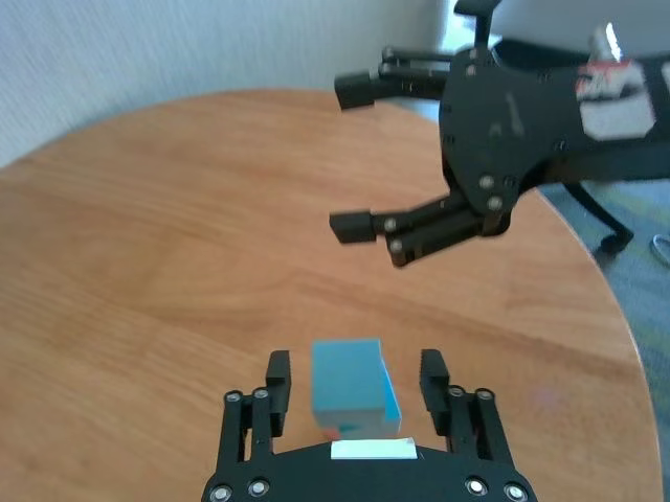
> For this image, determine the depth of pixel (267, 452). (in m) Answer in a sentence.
The z-distance from the camera to pixel (267, 452) is 0.119 metres.
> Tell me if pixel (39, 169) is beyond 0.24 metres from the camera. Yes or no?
Yes.
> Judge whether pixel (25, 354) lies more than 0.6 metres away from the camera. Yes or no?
No.
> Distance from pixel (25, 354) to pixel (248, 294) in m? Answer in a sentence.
Pixel (248, 294) and pixel (25, 354) are 0.161 metres apart.
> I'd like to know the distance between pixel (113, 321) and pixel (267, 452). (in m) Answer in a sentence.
A string stretched from pixel (113, 321) to pixel (267, 452) would measure 0.229 metres.
